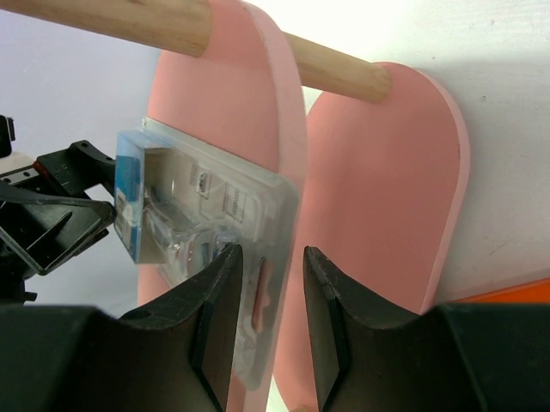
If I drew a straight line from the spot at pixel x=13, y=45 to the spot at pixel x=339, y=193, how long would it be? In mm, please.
about 626 millimetres
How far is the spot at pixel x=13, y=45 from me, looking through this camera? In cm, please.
about 57.6 centimetres
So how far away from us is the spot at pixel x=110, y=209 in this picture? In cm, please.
about 26.6 centimetres
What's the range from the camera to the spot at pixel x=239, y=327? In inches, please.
about 6.3 inches
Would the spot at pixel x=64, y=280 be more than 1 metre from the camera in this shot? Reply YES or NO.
NO
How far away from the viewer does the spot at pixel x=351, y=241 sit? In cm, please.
about 31.8 centimetres
